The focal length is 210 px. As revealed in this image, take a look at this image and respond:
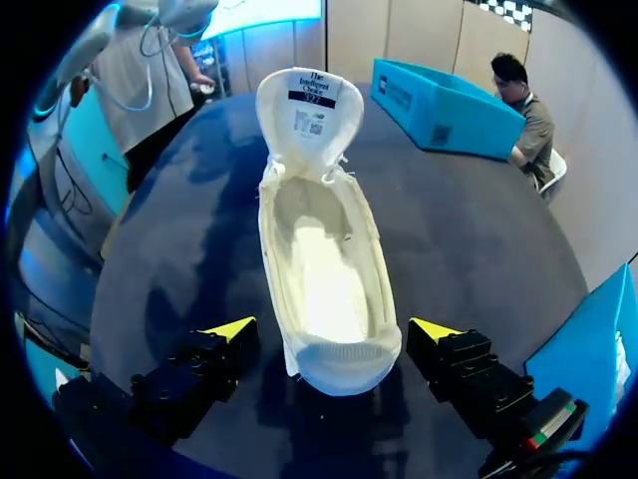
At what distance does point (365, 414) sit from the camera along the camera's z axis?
0.14m

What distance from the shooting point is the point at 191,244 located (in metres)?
0.24

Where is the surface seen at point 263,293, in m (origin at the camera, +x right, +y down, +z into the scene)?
(-0.072, 0.050, 0.204)

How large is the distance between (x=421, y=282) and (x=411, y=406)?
0.13 metres

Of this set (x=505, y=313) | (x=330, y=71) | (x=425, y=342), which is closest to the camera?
(x=425, y=342)

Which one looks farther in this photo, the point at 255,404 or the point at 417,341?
the point at 255,404

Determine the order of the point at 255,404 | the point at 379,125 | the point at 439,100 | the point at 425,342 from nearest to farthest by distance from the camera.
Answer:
the point at 425,342, the point at 255,404, the point at 439,100, the point at 379,125

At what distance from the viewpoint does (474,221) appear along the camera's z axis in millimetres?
262

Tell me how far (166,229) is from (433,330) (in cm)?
35.6

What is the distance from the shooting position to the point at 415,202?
278mm

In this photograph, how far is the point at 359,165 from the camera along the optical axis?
1.060 feet

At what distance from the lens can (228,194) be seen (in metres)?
0.29

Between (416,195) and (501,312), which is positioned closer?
(501,312)

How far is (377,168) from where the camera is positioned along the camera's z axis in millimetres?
319

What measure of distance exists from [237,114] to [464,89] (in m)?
0.72

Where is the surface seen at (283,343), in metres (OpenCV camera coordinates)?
(-0.046, 0.092, 0.178)

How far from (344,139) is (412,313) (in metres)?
0.17

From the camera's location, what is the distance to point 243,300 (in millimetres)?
200

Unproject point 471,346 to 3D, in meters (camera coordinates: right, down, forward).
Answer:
(0.053, 0.039, 0.061)

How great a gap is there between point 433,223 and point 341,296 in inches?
6.47

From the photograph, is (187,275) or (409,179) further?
(409,179)

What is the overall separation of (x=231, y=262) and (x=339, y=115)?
0.626 ft

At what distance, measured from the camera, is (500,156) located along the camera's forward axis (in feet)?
1.23
